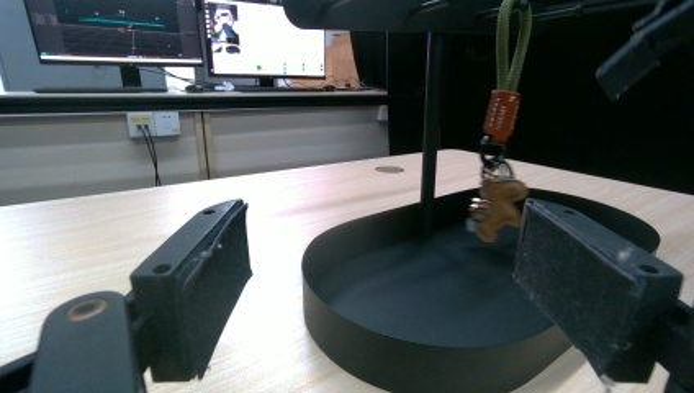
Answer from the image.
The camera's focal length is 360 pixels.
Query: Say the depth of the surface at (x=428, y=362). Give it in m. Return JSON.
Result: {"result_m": 0.149}
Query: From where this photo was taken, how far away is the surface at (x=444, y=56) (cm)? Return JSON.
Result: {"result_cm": 27.5}
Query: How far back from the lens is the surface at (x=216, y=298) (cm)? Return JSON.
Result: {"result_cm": 8.1}
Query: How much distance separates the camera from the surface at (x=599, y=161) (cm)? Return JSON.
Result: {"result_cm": 94.1}
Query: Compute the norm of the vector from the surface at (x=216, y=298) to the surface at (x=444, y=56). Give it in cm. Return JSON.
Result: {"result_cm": 25.8}
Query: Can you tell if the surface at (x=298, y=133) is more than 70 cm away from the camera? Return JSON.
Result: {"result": true}
